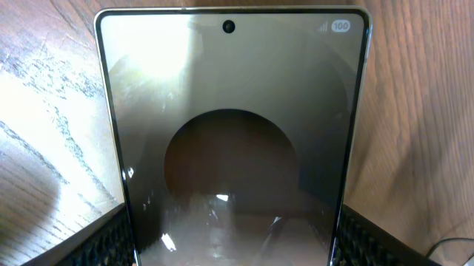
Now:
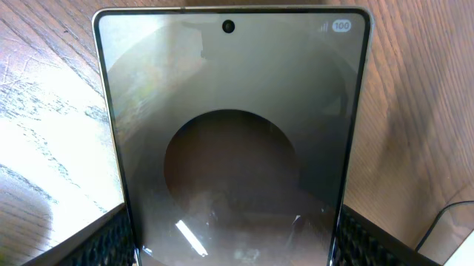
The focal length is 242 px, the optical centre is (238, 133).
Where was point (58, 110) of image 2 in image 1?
[84, 91]
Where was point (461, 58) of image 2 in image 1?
out of view
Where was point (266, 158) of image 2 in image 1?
moved
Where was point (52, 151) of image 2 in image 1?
[71, 131]
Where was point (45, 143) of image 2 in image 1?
[66, 122]
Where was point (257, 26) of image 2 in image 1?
moved
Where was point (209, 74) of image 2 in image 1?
moved
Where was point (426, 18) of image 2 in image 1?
[447, 54]
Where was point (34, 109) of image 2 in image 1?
[61, 87]
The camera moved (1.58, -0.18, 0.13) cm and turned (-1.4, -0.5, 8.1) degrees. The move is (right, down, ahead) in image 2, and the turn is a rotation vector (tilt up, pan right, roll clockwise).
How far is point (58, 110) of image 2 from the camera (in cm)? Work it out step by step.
Same point in image 1: (84, 91)
Lens distortion: small
Without the rotation = (84, 91) rotated by (1.4, 0.5, -8.1) degrees = (82, 107)
Disparity in x = 82 - 58 = 24 px
Pixels from centre = 82 - 238 = -156 px
Depth = (focal length * move right - pixels from centre * move ahead) / disparity = (242 * 1.58 - (-156) * 0.13) / 24 = (382.36 - (-20.28)) / 24 = 402.64 / 24 = 16.8 cm
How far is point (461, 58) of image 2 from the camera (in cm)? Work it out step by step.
Same point in image 1: out of view, so can't triangulate
Depth ≈ 29.6 cm
